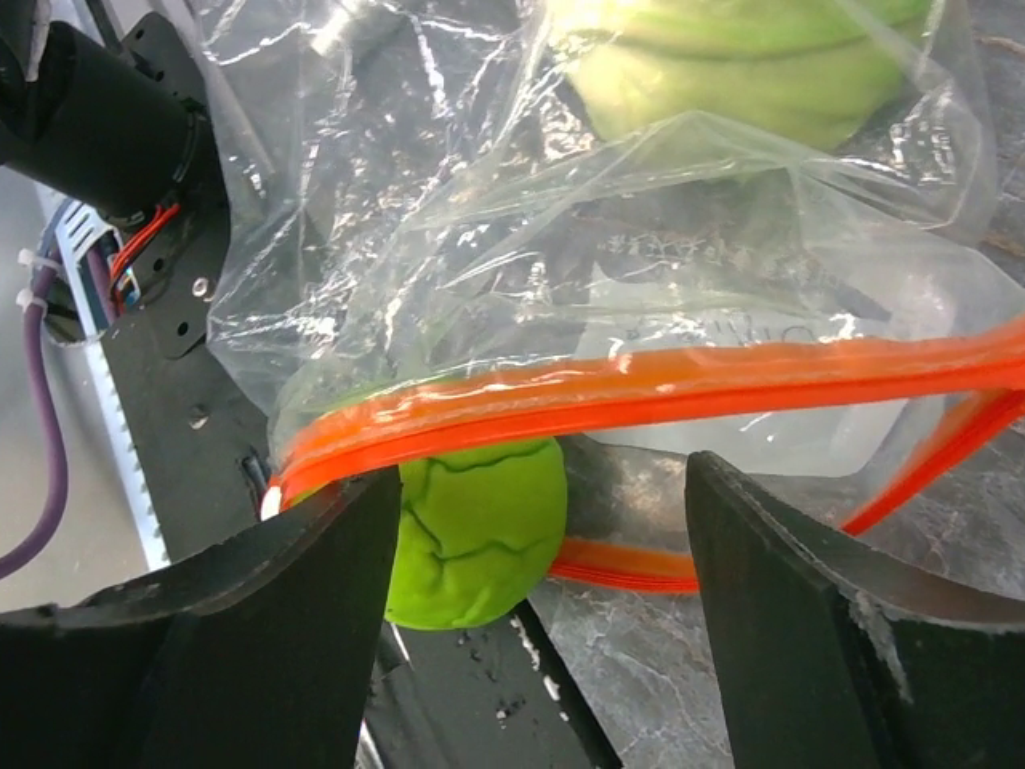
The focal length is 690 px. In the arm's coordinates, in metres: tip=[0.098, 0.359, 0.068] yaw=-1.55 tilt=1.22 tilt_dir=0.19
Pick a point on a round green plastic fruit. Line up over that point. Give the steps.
Round green plastic fruit: pixel (484, 495)
Where the gripper would land: (541, 464)
Error right in the image ≈ -0.019 m
Error up in the image ≈ -0.005 m
Image right, in the arm's axes = (cos(yaw), sin(yaw)) = (cos(-1.55), sin(-1.55)) = (0.021, -1.000)
Image up, in the arm's axes = (-sin(yaw), cos(yaw)) = (1.000, 0.021)
Move = error right × image right + error up × image up = -0.019 × (0.021, -1.000) + (-0.005) × (1.000, 0.021) = (-0.005, 0.019) m
Target = tip + move = (0.098, 0.359) + (-0.005, 0.019) = (0.093, 0.378) m
Length of the move = √((-0.005)² + 0.019²) = 0.01965 m
Already lined up (within 0.02 m)? 0.01965 < 0.02, so yes
